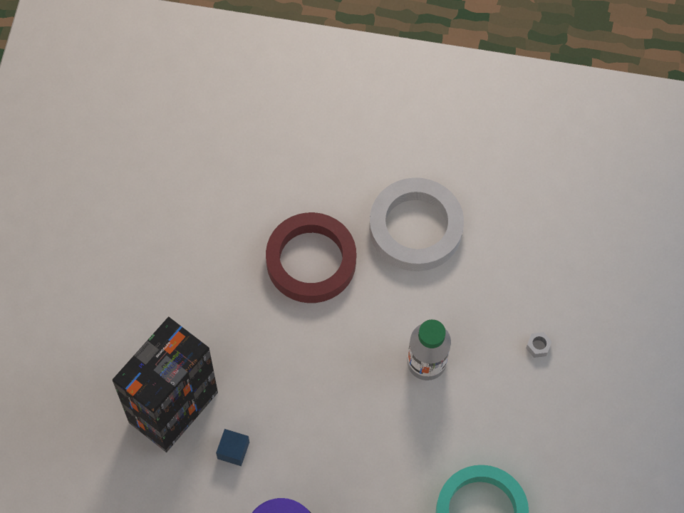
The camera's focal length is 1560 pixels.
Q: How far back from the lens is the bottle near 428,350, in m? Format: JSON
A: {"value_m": 1.75}
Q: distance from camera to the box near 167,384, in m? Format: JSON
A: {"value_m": 1.66}
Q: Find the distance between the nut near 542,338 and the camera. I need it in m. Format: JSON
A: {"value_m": 1.84}
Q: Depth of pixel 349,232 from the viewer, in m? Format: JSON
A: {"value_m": 1.87}
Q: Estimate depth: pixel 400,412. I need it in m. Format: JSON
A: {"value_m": 1.81}
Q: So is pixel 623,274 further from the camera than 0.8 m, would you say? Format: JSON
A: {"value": true}
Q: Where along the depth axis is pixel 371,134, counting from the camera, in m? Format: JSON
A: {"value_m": 1.95}
